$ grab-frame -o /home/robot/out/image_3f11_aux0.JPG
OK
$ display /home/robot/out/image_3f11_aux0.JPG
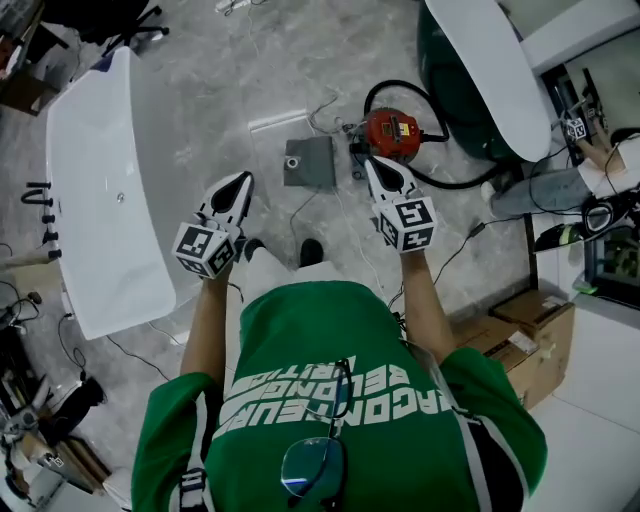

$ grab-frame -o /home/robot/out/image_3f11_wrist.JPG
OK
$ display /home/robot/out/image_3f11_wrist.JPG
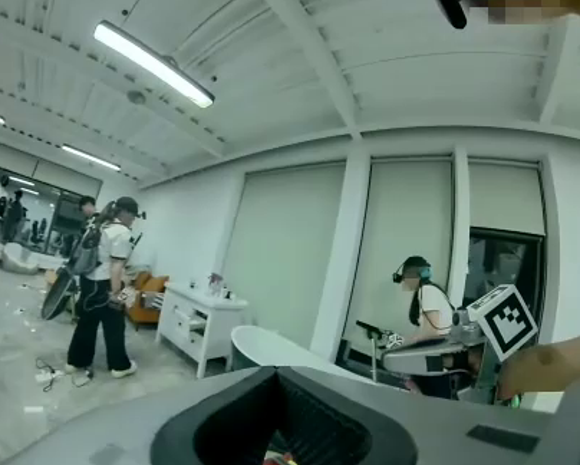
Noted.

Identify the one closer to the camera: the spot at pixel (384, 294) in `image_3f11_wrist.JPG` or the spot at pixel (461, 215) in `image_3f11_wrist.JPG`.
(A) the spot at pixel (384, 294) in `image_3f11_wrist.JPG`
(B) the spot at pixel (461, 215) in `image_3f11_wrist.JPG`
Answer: B
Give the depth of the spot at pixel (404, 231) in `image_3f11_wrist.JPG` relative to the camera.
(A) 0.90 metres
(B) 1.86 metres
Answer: B
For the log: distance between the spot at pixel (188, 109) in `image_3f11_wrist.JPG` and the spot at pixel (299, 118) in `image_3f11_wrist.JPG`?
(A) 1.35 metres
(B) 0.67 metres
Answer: A
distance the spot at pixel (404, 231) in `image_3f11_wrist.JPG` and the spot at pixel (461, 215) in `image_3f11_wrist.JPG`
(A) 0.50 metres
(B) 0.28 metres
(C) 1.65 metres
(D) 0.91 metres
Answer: A
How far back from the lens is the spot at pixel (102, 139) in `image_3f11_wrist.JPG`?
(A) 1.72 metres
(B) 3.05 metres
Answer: B
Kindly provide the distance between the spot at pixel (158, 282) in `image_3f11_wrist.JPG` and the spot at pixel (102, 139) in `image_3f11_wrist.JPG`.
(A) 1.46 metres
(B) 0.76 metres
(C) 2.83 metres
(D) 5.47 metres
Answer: C
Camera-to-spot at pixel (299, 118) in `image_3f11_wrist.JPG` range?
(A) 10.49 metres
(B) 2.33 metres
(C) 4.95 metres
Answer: B
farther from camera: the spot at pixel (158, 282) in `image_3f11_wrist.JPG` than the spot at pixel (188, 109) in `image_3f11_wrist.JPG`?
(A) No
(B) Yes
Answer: B
